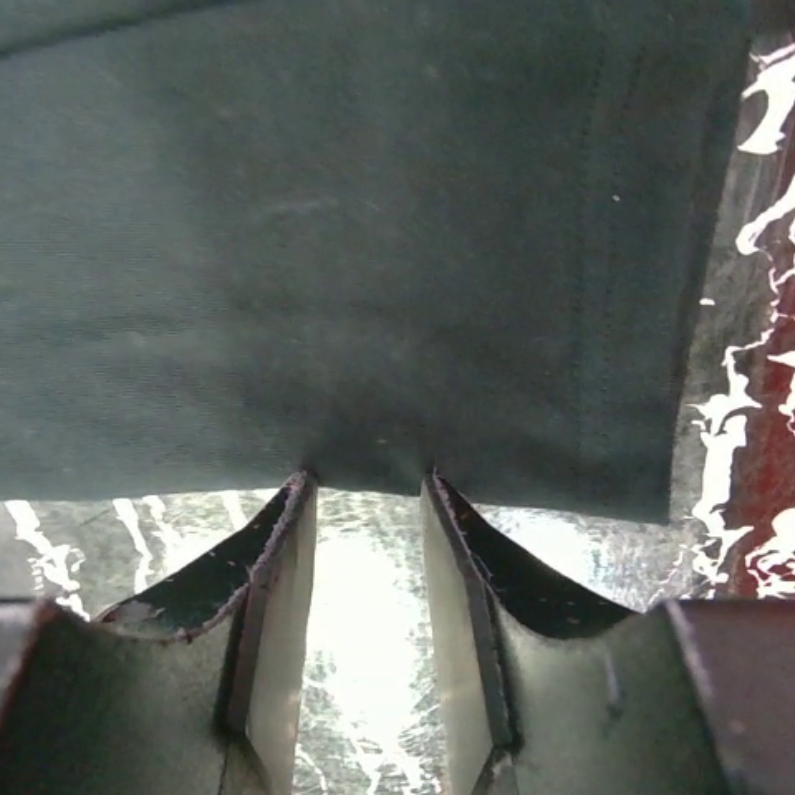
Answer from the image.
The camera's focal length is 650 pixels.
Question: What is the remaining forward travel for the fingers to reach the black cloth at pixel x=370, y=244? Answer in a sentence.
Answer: Moving straight along its axis, the tool tip reaches the level of the black cloth at pixel x=370, y=244 after 30mm.

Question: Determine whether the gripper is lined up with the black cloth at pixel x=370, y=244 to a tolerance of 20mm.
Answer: No

